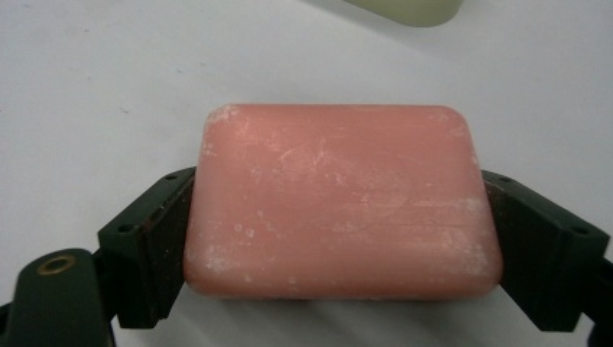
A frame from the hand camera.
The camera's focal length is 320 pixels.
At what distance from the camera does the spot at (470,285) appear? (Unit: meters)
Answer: 0.067 meters
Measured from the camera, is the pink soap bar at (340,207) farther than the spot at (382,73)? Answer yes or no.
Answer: no
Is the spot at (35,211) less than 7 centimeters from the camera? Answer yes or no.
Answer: no
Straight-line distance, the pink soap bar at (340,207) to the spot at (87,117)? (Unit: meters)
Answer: 0.112 meters
